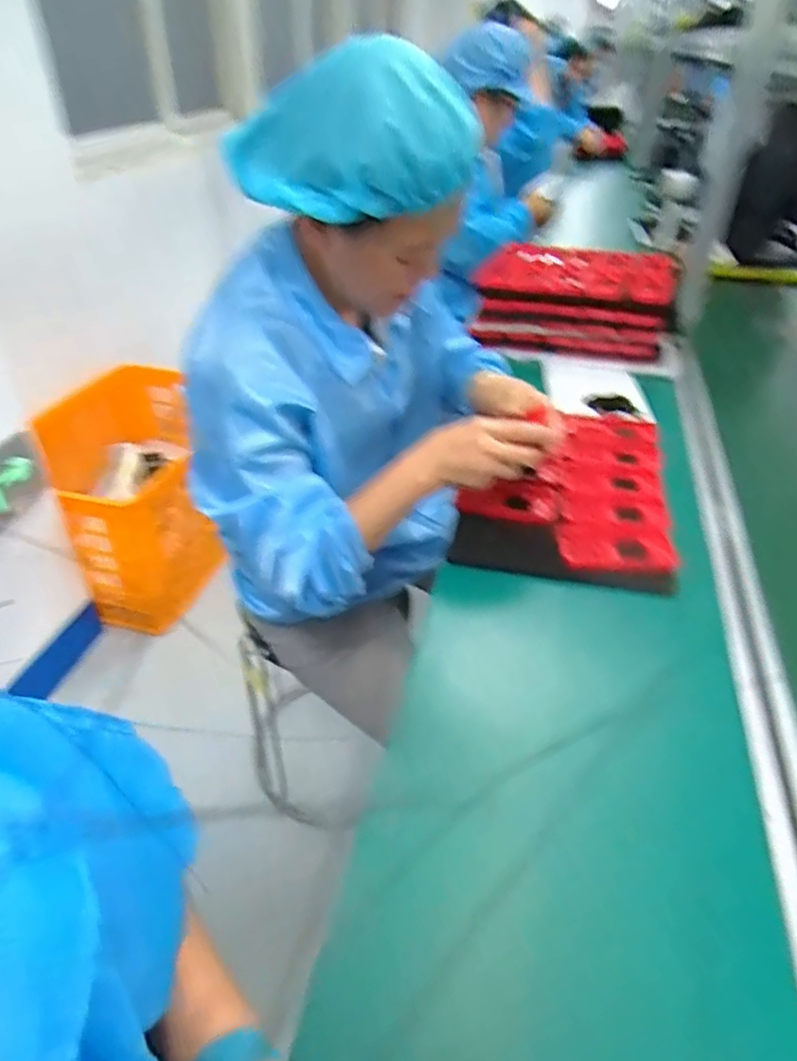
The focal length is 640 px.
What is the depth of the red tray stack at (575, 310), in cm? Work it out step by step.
Endpoints: (476, 288), (674, 310)
Real size ≈ 39.0 cm
Size in pixels = √((674 - 476)² + (310 - 288)²) = 199 px
Depth = focal length × real size / size in pixels = 640 × 39.0 / 199 = 125.4 cm
